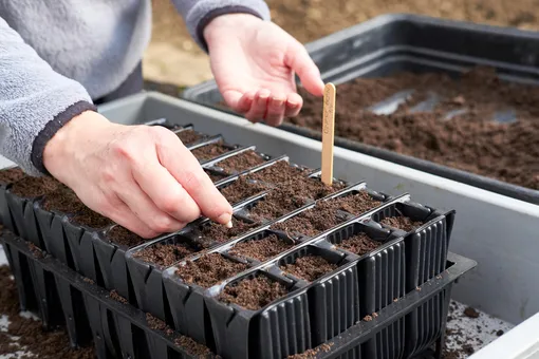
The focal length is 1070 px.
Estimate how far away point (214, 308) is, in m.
0.740
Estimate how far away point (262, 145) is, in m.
1.111
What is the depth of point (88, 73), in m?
1.173
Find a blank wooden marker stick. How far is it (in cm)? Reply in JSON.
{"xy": [328, 133], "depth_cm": 90.0}
